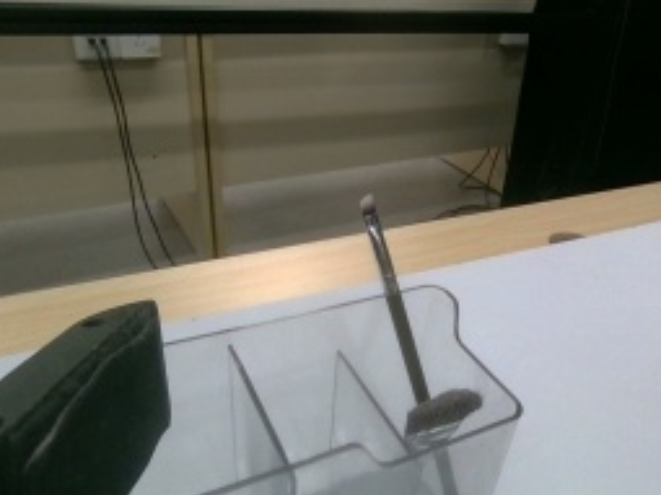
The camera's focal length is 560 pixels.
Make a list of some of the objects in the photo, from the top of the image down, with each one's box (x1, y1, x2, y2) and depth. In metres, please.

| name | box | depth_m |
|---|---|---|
| white power outlet | [73, 34, 161, 62] | 1.172 |
| black cable | [91, 39, 176, 270] | 1.149 |

